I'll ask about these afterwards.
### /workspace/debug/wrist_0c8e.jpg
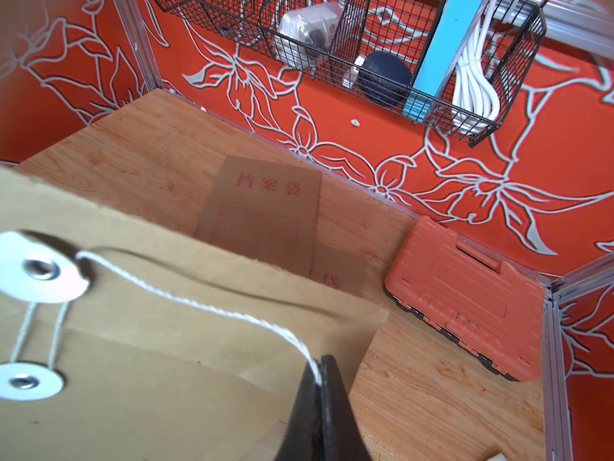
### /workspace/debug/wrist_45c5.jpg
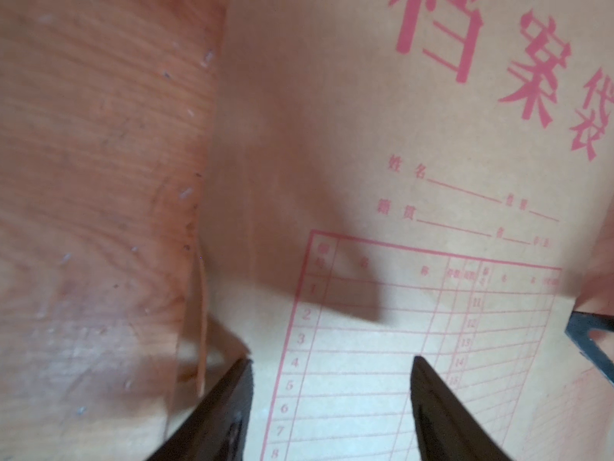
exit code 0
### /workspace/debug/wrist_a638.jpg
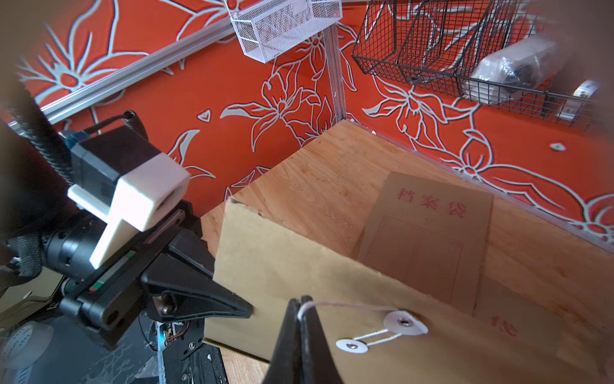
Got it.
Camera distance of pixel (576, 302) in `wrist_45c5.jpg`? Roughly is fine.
16 cm.
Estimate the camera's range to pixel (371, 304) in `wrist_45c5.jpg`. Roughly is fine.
11 cm or so.
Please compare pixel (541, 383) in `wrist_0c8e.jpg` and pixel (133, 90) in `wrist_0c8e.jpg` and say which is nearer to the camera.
I'd say pixel (541, 383) in `wrist_0c8e.jpg`.
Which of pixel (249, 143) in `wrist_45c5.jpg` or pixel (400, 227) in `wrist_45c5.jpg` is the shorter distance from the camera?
Pixel (249, 143) in `wrist_45c5.jpg`, it seems.
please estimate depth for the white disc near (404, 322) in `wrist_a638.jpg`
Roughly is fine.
About 13 cm.
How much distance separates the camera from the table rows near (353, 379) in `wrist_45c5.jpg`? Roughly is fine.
11 cm from the camera.
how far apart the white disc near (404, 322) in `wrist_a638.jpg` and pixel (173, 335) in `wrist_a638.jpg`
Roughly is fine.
That's roughly 58 cm.
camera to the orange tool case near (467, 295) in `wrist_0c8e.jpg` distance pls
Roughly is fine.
About 45 cm.
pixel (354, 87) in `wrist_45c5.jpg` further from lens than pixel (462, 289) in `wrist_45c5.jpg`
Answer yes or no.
no
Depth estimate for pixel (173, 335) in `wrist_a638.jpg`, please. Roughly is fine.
It's roughly 51 cm from the lens.
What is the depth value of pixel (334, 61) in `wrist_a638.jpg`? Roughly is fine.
Close to 78 cm.
